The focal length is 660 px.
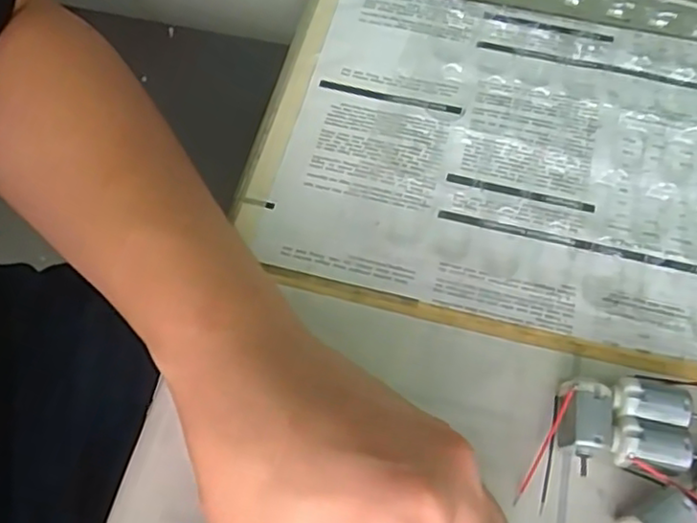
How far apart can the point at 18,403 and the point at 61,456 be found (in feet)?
0.12

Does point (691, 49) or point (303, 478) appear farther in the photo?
point (691, 49)

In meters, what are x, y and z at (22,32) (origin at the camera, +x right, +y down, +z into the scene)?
(-0.147, -0.103, 0.301)

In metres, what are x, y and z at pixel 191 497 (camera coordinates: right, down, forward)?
(-0.058, 0.087, 0.246)

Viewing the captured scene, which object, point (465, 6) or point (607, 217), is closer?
point (607, 217)

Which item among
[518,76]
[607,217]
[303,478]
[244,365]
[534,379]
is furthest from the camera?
[518,76]

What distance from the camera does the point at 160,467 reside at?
0.25 m

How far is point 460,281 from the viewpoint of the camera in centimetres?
28.8

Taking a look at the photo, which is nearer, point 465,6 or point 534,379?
point 534,379

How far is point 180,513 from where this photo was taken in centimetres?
24.3

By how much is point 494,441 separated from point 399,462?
94 mm

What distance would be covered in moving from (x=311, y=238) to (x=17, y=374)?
0.602 ft

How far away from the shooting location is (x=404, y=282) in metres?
0.29

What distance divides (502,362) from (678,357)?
7.3 centimetres

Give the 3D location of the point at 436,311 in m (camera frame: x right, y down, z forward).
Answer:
(0.037, 0.021, 0.280)

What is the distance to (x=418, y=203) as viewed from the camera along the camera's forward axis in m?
0.30

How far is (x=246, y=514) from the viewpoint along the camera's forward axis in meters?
0.19

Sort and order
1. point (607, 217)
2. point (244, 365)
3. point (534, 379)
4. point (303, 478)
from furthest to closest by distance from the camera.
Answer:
point (607, 217)
point (534, 379)
point (244, 365)
point (303, 478)

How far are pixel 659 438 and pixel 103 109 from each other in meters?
0.26

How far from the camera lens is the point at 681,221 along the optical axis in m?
0.30

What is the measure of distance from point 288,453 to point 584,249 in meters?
0.17

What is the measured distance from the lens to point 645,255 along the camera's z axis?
29.2 centimetres

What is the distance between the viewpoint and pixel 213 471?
0.651 ft
